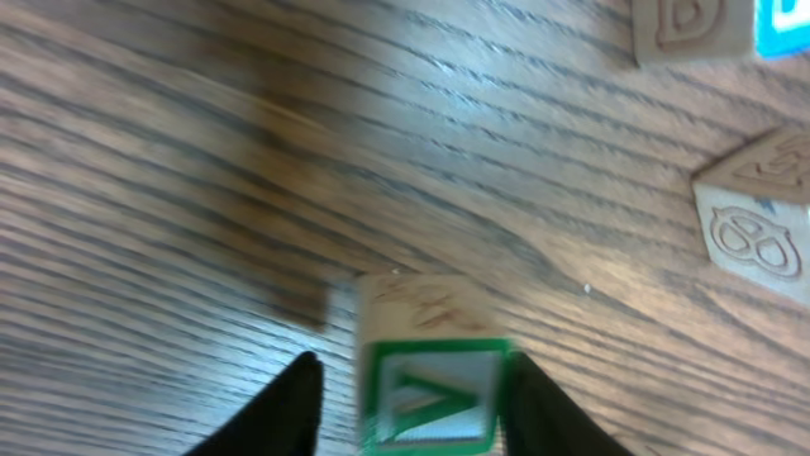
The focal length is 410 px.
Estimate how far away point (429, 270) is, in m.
0.110
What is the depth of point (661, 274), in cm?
12.2
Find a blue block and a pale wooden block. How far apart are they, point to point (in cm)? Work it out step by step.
Blue block: pixel (786, 31), depth ≈ 7.5 cm
Pale wooden block: pixel (685, 29), depth ≈ 8.5 cm
Offset across the image ≈ 1.2 cm
Depth offset = 8.5 − 7.5 = 1.0 cm
Straight-line distance = √(offset across the image² + depth offset²) = √(1.2² + 1.0²) = 1.6 cm
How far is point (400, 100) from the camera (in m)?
0.096
